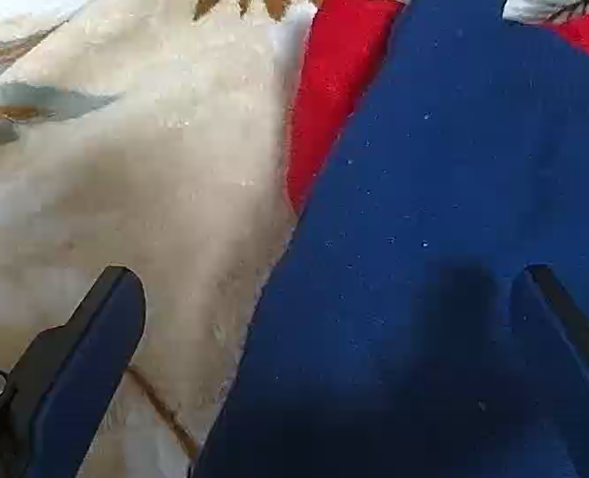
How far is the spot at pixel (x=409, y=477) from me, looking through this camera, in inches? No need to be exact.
4in
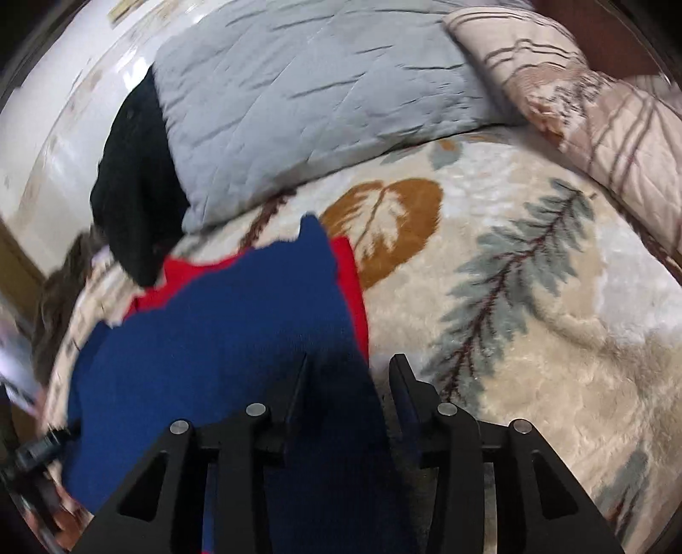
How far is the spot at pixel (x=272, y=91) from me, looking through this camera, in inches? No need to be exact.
9in
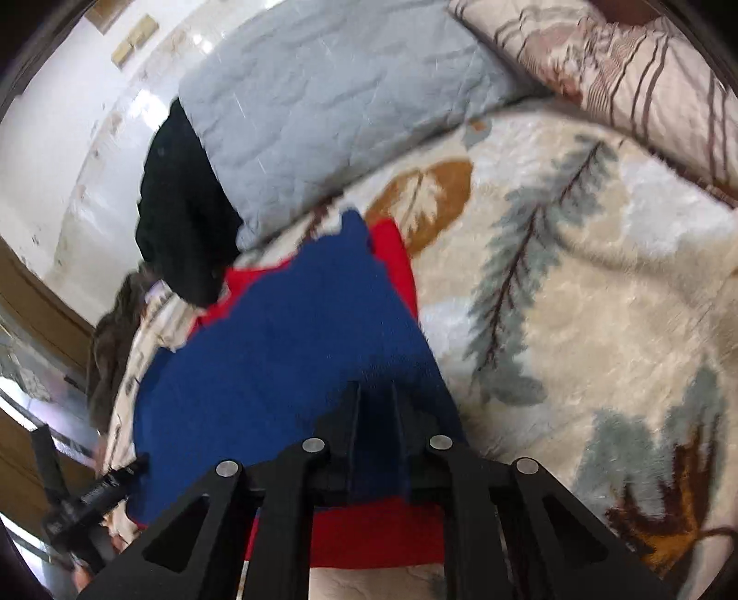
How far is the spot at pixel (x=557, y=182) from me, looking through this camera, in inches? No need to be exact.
6in
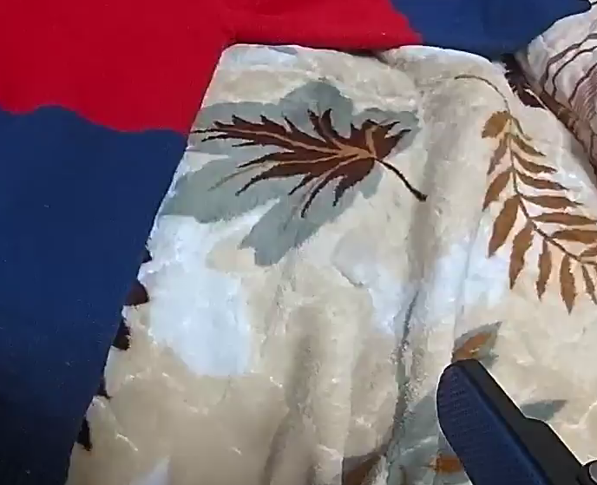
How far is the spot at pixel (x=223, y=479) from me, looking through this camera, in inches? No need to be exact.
7in
